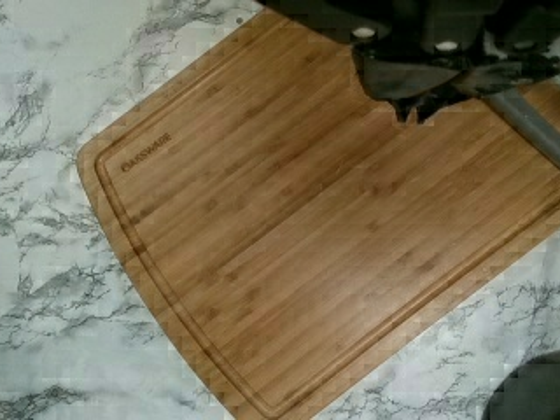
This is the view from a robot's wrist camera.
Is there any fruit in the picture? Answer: No, there is no fruit in view.
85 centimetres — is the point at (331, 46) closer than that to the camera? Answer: Yes
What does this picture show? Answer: A wooden cutting board with a groove around its edge lies on a white and grey marble-patterned surface, with part of a black gripper at the top.
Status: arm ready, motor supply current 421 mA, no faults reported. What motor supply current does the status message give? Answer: 421 mA
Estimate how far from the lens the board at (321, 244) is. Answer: The camera is 43.5 centimetres from the board at (321, 244).
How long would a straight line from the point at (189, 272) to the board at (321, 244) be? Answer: Roughly 11.0 centimetres.
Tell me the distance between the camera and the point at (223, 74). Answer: The depth is 47.5 centimetres.
